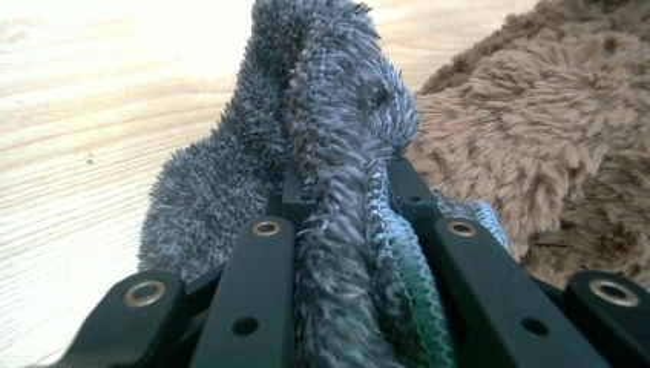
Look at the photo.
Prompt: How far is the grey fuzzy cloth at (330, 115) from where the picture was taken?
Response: Somewhere near 95 millimetres.

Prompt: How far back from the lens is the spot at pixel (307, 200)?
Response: I'd estimate 86 millimetres.

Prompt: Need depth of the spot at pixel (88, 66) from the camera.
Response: Somewhere near 187 millimetres.

